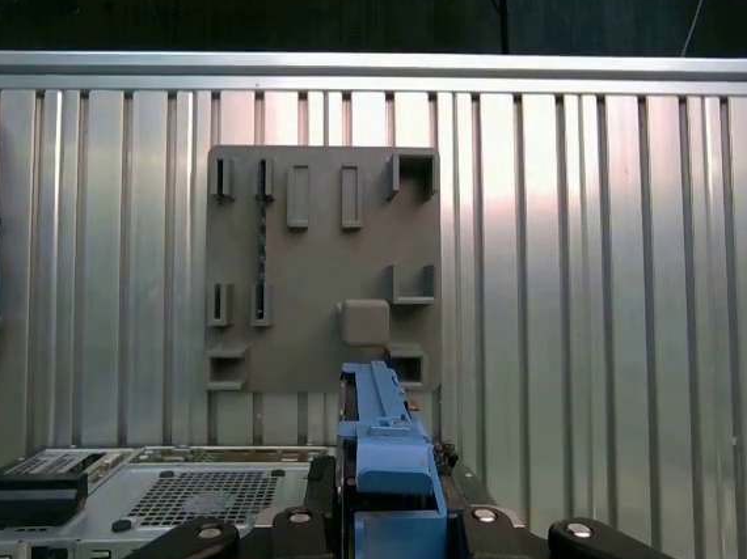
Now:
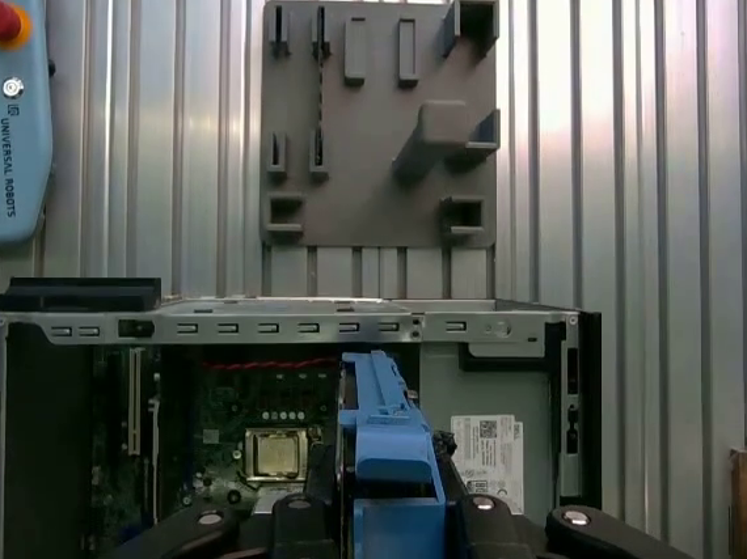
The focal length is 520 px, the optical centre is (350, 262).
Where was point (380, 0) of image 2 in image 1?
[324, 143]
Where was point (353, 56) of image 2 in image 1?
[295, 205]
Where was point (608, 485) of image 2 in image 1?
out of view
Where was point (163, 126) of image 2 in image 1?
[109, 272]
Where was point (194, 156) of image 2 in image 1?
[141, 300]
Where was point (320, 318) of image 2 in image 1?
hidden
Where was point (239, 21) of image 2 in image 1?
[184, 166]
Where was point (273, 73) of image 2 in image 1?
[216, 221]
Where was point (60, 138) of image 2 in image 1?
[7, 284]
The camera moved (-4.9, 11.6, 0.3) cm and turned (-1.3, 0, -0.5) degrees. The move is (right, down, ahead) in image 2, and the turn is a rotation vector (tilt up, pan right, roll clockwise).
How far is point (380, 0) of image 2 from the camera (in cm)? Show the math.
In image 1: (324, 143)
Lens distortion: small
Without the rotation = (324, 143) rotated by (1.3, 0, 0.5) degrees = (325, 130)
Shift in y = 130 - 0 = 130 px
Pixels from centre = 130 - 262 = -132 px
Depth = (focal length * move down - pixels from centre * move ahead) / shift = (520 * 11.6 - (-132) * 0.3) / 130 = (6032 - (-39.6)) / 130 = 6071.6 / 130 = 46.7 cm
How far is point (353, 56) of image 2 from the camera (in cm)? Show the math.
In image 1: (295, 205)
Lens distortion: small
Without the rotation = (295, 205) rotated by (1.3, 0, 0.5) degrees = (295, 193)
Shift in y = 193 - 56 = 137 px
Pixels from centre = 193 - 262 = -69 px
Depth = (focal length * move down - pixels from centre * move ahead) / shift = (520 * 11.6 - (-69) * 0.3) / 137 = (6032 - (-20.7)) / 137 = 6052.7 / 137 = 44.2 cm
